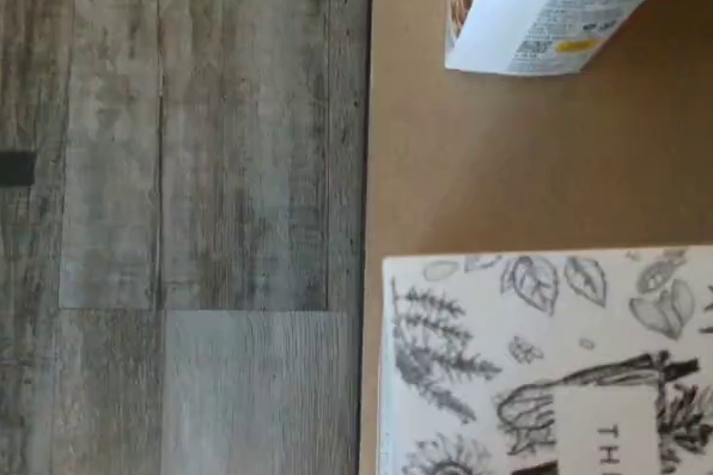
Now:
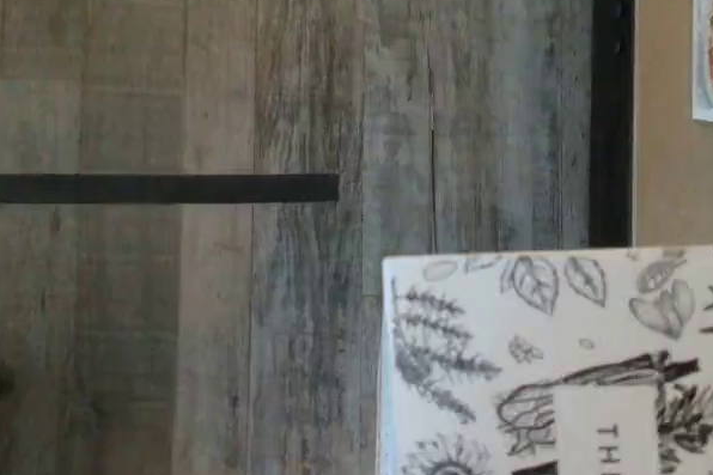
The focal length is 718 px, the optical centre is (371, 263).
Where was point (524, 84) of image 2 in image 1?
[282, 38]
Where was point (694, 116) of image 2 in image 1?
[446, 63]
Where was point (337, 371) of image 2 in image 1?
[23, 408]
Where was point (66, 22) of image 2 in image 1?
out of view
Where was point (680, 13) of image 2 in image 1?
out of view
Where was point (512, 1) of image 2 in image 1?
out of view
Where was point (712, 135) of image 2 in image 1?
[472, 89]
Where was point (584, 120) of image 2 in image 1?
[358, 84]
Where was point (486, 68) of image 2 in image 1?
[232, 18]
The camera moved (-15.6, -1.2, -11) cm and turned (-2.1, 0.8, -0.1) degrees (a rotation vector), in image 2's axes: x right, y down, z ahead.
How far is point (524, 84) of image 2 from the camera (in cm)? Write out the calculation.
Match in image 1: (282, 38)
Lens distortion: small
Corrected for the turn = (282, 38) rotated by (2.1, -0.8, 0.1) degrees = (271, 8)
Disparity in x = 271 - 524 = -253 px
Pixels from centre = 271 - 371 = -100 px
Depth = (focal length × move right - pixels from centre × move ahead) / disparity = (718 × (-15.6) - (-100) × (-11)) / (-253) = (-11200.8 - 1100) / (-253) = -12300.8 / (-253) = 48.6 cm
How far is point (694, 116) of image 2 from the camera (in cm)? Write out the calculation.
Match in image 1: (446, 63)
Lens distortion: small
Corrected for the turn = (446, 63) rotated by (2.1, -0.8, 0.1) degrees = (437, 35)
Disparity in x = 437 - 694 = -257 px
Pixels from centre = 437 - 371 = 66 px
Depth = (focal length × move right - pixels from centre × move ahead) / disparity = (718 × (-15.6) - 66 × (-11)) / (-257) = (-11200.8 - (-726)) / (-257) = -10474.8 / (-257) = 40.8 cm
